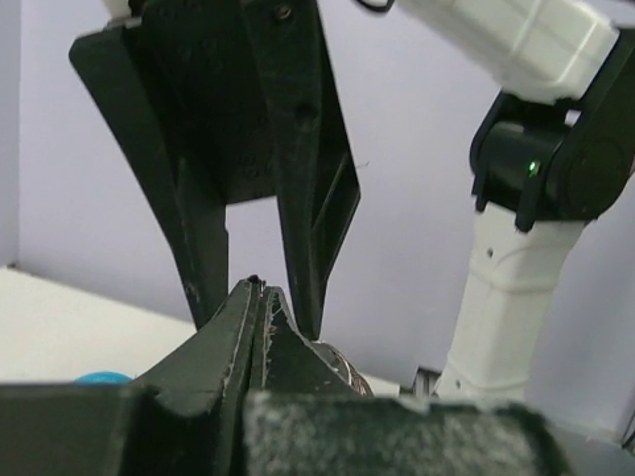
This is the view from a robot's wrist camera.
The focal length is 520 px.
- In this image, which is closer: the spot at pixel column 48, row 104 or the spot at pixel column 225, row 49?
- The spot at pixel column 225, row 49.
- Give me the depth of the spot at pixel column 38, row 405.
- 3.2 centimetres.
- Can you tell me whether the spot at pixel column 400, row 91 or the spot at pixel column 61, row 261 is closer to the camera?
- The spot at pixel column 400, row 91.
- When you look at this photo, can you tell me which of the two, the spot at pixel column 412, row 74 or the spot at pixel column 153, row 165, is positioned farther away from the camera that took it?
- The spot at pixel column 412, row 74.
